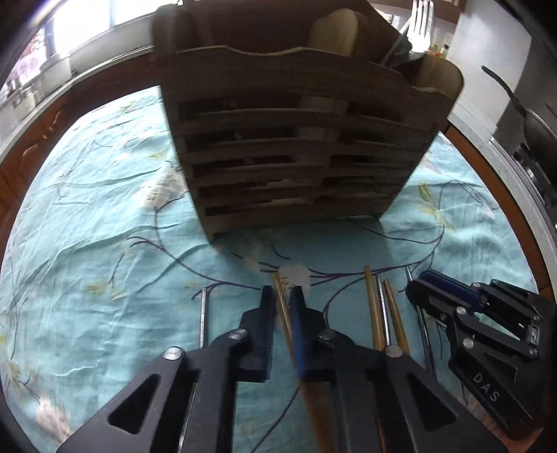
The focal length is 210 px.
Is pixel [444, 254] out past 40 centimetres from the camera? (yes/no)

No.

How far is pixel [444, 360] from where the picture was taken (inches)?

About 4.6 inches.

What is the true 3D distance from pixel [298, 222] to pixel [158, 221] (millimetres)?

About 120 millimetres.

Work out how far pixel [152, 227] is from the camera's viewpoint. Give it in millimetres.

About 159 millimetres.

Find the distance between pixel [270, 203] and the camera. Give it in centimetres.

About 14.2 centimetres.

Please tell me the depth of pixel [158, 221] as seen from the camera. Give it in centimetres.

About 16.2 centimetres.

